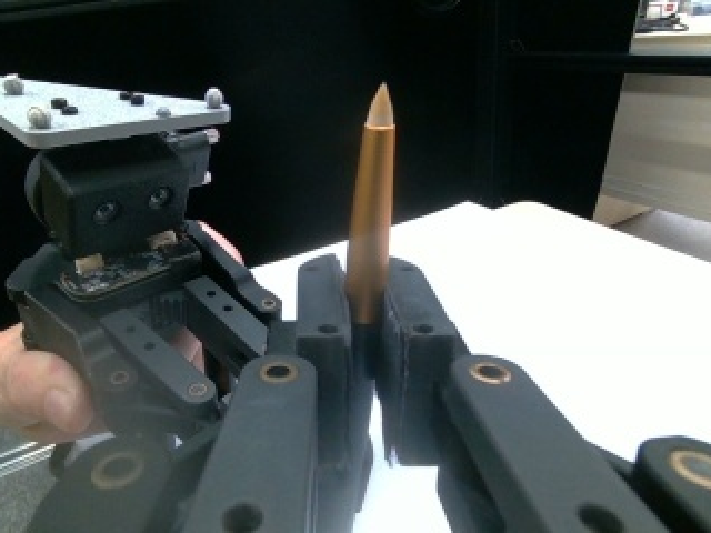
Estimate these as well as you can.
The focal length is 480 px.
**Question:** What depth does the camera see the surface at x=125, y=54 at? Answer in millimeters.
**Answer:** 867 mm

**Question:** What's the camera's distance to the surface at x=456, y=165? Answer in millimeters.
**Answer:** 1375 mm

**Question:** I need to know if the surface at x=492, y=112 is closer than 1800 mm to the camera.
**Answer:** Yes

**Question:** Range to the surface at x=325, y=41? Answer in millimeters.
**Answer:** 1059 mm

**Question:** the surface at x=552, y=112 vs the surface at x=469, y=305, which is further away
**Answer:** The surface at x=552, y=112

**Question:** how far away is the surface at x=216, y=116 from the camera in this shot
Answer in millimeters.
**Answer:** 150 mm

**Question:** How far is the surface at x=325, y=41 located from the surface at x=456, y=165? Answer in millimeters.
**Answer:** 516 mm

